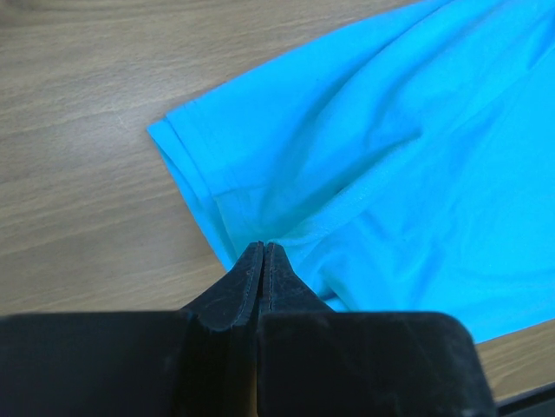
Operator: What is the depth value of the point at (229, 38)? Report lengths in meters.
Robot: 0.202m
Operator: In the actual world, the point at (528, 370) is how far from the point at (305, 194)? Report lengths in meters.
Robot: 0.282m
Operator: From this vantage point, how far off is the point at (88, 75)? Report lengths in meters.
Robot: 0.194m
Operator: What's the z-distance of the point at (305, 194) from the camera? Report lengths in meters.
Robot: 0.228m
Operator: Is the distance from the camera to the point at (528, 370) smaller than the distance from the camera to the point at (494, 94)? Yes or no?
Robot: no
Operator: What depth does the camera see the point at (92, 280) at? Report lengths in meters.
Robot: 0.224m
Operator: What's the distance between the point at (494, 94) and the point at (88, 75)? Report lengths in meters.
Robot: 0.266m
